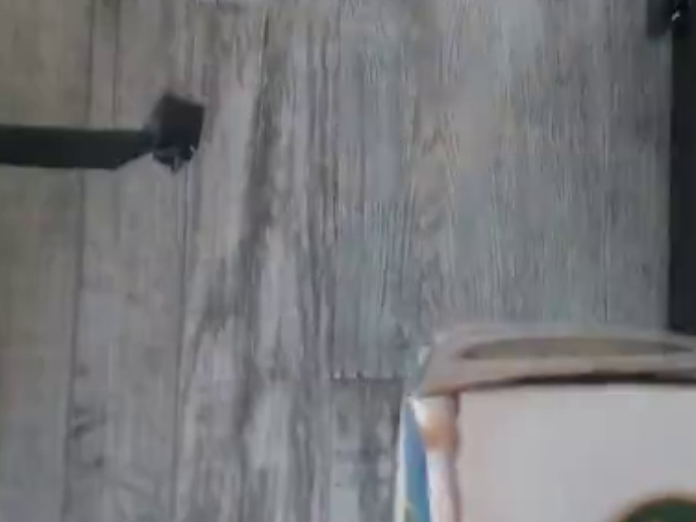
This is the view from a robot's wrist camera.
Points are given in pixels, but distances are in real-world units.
Q: Measure the straight-line distance from point x=67, y=456 to point x=102, y=39.
A: 7.6 inches
Q: Is point x=202, y=206 at less than 30 inches from the camera?
A: Yes
Q: How far from the camera would you say point x=73, y=493 is?
A: 20.3 inches
